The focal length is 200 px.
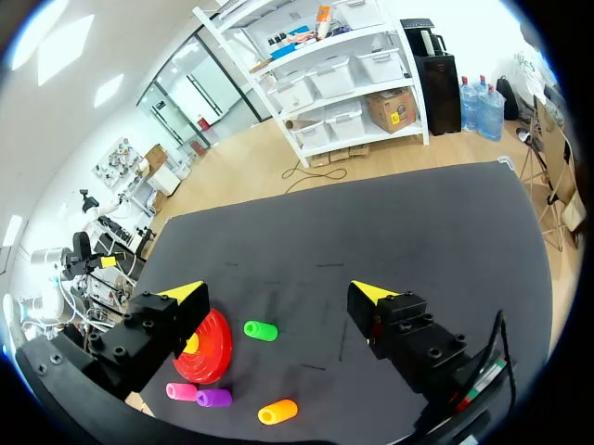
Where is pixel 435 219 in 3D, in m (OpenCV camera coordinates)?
(0.238, 0.004, 0.245)

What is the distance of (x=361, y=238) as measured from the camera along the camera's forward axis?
11.85 inches

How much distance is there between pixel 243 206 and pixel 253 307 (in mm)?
289

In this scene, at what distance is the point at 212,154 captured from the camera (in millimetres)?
3709

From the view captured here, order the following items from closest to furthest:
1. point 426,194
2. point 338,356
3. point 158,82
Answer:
point 338,356, point 426,194, point 158,82

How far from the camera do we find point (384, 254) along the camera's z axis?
265 millimetres

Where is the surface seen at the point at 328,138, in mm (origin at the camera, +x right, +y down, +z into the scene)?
(338, -619, 1448)

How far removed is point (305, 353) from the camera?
9.07 inches

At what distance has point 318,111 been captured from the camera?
1.424 metres

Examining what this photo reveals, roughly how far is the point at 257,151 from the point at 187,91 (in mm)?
2235

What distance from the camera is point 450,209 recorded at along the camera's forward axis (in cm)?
23.7

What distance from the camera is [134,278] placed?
1523mm

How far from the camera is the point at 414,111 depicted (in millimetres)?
1047

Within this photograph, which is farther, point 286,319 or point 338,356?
point 286,319

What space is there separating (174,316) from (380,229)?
30.3 cm

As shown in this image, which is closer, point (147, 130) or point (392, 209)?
point (392, 209)

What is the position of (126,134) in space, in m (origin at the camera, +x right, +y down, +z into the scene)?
(-3.707, -1.914, 3.162)

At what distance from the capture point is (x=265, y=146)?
2.540 m

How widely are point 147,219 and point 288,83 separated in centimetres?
380.4

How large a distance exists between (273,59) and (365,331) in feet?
4.960

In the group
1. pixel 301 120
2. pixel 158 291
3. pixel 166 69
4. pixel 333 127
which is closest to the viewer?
pixel 158 291

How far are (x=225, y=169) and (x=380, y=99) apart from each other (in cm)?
229.6

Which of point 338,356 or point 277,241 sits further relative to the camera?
point 277,241
